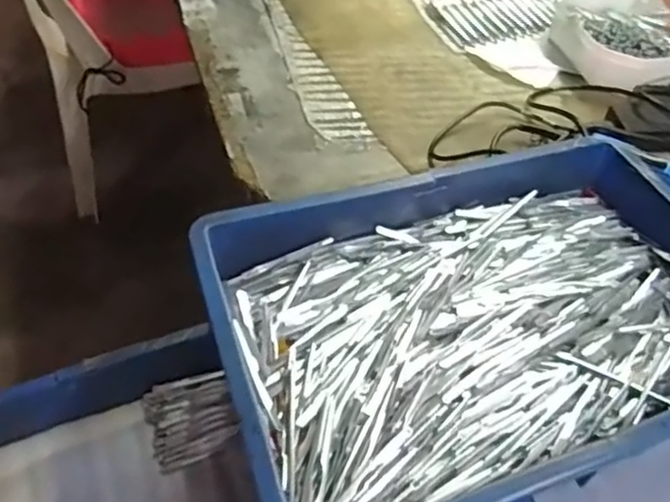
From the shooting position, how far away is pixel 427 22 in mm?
923

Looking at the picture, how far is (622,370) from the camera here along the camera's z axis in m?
0.494

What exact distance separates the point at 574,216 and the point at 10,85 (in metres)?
1.870

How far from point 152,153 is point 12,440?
3.617 ft

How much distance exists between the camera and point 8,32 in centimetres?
208.7

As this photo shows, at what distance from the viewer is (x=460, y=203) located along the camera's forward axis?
0.605 meters

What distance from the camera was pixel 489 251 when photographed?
1.853ft

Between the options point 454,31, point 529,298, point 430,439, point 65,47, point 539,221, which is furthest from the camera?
point 65,47

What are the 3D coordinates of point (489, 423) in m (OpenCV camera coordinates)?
(0.114, 0.125, 0.460)

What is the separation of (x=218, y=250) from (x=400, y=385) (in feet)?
0.608

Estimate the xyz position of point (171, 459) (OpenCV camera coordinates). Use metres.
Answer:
(-0.156, 0.200, 0.639)

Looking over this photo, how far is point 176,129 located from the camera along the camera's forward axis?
165.4 centimetres

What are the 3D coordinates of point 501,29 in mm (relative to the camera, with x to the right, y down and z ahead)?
(253, -337, 918)

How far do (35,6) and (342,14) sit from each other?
668 mm

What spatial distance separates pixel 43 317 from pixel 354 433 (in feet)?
3.556

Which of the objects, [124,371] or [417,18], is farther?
[417,18]

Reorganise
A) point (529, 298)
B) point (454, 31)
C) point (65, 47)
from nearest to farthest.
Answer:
point (529, 298) → point (454, 31) → point (65, 47)

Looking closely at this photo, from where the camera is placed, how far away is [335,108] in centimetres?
77.6

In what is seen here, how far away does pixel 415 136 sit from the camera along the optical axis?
73.3cm

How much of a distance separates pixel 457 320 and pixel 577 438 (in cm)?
12.5

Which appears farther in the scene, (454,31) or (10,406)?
(454,31)

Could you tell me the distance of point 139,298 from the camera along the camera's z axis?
1.335m
